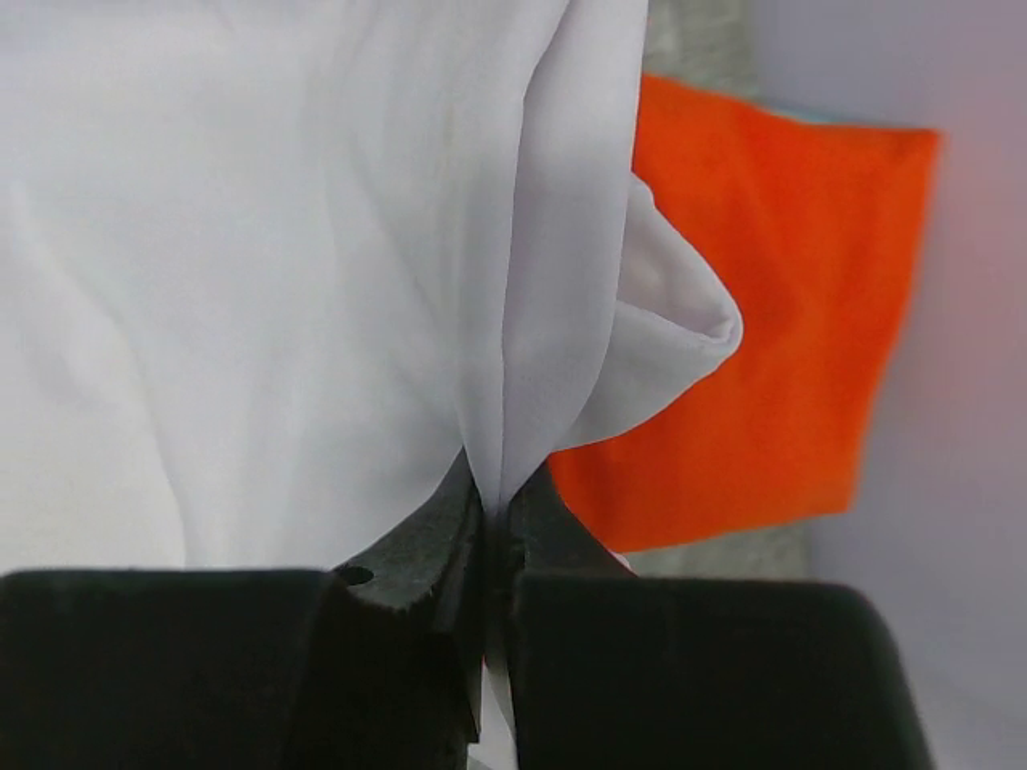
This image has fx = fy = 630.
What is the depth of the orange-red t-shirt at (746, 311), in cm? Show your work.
Physical span ≈ 20.0 cm
Opposite edges: (691, 541), (793, 120)
Apparent span = √((793 − 691)² + (541 − 120)²) = 433 px
Distance = focal length × physical span / apparent span = 630 × 20.0 / 433 = 29.1 cm
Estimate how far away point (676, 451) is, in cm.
27.5
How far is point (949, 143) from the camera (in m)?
0.302
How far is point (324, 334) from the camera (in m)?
0.212
